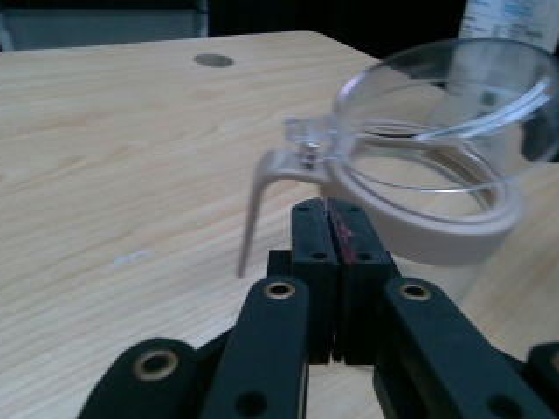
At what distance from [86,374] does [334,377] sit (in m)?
0.110

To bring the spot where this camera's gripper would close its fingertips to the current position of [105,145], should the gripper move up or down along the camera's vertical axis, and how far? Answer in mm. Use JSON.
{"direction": "up", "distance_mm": 57}

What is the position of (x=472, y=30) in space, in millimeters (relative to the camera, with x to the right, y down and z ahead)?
(167, -155, 322)

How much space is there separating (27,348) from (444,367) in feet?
0.600

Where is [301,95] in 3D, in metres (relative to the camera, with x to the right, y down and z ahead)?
(0.025, -0.130, 0.429)

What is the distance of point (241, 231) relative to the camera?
0.801 feet

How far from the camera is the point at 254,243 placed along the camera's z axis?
0.779 feet

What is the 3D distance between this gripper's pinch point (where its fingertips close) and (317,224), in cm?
1.7

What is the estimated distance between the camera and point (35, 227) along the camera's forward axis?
224mm

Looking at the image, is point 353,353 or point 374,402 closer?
point 353,353

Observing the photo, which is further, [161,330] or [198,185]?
[198,185]

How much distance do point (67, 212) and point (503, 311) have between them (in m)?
0.272

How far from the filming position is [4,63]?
0.388 meters

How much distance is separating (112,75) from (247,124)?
6.41 inches

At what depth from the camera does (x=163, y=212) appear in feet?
0.817

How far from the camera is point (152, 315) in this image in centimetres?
19.0

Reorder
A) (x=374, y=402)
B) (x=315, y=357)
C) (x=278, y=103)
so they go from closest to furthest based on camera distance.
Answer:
(x=315, y=357) → (x=374, y=402) → (x=278, y=103)

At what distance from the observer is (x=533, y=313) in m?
0.222

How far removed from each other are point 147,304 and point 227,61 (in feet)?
1.211

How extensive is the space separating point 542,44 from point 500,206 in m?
0.247

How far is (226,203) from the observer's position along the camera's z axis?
264mm

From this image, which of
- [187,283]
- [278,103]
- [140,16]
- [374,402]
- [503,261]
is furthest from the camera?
[140,16]

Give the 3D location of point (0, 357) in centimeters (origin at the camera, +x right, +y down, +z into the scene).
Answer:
(-12.0, 6.4, 16.5)

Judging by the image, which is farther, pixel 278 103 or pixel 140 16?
pixel 140 16

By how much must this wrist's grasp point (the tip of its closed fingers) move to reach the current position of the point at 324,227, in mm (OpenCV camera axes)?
(-1, -3, -19)

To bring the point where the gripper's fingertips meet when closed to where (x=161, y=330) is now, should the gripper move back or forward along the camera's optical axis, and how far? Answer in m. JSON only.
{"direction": "forward", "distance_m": 0.071}

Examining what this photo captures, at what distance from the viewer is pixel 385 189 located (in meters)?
0.127
